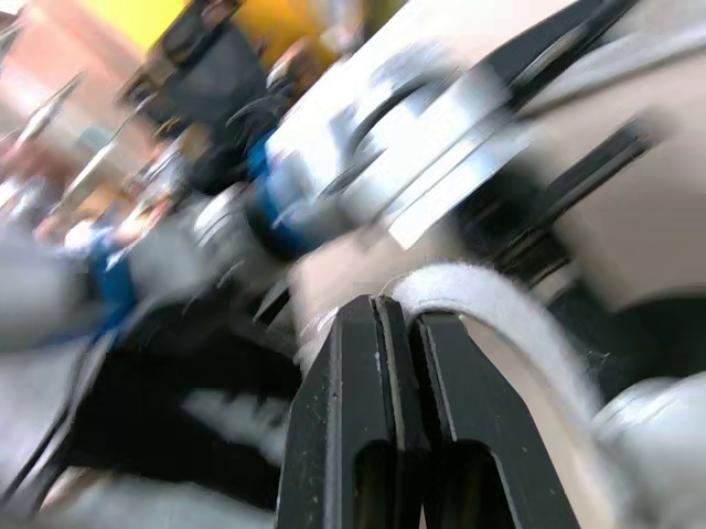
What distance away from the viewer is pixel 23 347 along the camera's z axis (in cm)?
25.1

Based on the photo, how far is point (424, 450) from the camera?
0.058 m

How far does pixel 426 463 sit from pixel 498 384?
0.65 inches

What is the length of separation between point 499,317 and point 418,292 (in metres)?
0.018

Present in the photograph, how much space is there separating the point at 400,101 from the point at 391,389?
0.111 meters

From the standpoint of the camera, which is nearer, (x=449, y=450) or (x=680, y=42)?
(x=449, y=450)

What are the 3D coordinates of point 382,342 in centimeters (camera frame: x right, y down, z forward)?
(0.5, 1.3, 7.2)

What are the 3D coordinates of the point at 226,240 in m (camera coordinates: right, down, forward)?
(-0.081, -0.016, 0.275)

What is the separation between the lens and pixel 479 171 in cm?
11.8

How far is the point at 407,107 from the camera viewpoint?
0.142 meters

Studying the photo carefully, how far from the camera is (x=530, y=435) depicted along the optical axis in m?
0.059

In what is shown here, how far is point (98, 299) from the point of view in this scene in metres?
0.273

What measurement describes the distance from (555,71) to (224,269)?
0.222 m

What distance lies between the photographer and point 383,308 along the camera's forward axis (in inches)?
3.22

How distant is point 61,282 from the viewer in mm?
259

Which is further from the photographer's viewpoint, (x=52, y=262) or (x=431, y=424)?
(x=52, y=262)

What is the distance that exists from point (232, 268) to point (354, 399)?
23.5 centimetres

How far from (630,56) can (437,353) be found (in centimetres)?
31.3

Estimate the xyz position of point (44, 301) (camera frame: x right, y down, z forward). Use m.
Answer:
(-0.182, 0.021, 0.251)

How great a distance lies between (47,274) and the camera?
0.257m

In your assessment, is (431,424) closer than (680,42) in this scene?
Yes
